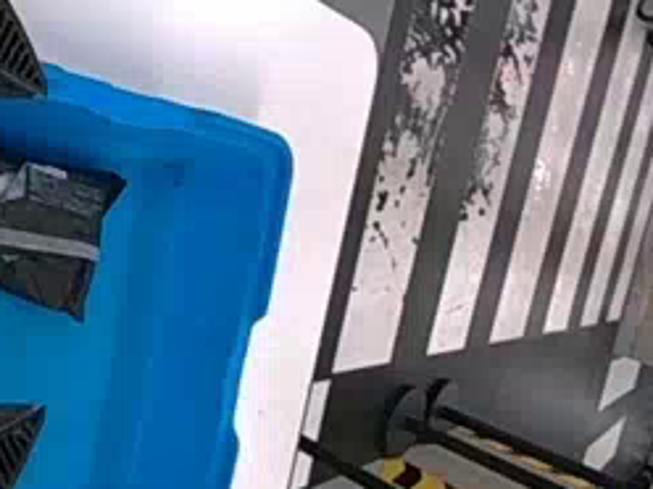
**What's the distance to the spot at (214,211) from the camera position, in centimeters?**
36.8 cm, roughly.

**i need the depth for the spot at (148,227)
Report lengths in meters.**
Somewhere near 0.367 m.

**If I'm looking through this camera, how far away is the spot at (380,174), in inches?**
I'd estimate 79.0 in.

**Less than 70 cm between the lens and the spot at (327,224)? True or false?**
True

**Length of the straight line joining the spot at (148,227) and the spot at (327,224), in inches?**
Around 7.8 in.

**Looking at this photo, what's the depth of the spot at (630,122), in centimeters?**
Its depth is about 454.7 cm.

